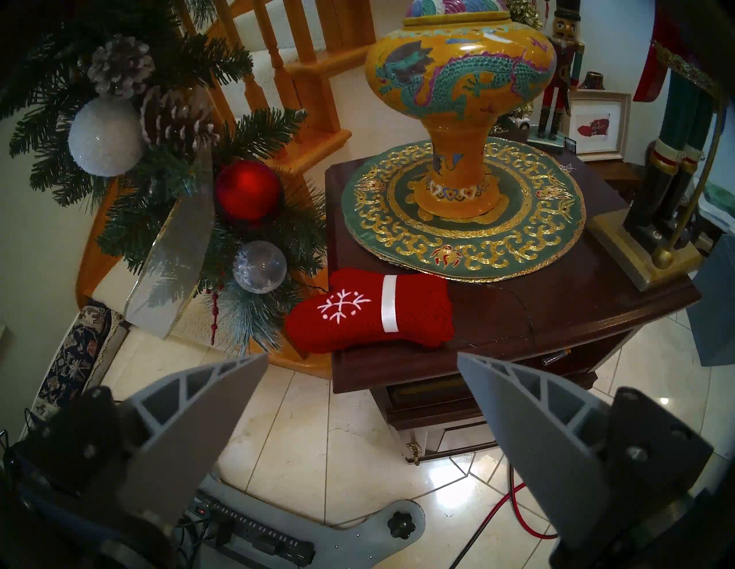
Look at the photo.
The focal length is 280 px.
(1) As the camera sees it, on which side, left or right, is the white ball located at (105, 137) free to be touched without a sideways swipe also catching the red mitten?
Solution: left
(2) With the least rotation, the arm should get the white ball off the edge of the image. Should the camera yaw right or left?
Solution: right
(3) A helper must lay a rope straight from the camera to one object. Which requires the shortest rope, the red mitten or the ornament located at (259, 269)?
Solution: the red mitten
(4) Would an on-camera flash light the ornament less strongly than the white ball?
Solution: yes
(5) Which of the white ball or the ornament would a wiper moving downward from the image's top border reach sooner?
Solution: the white ball
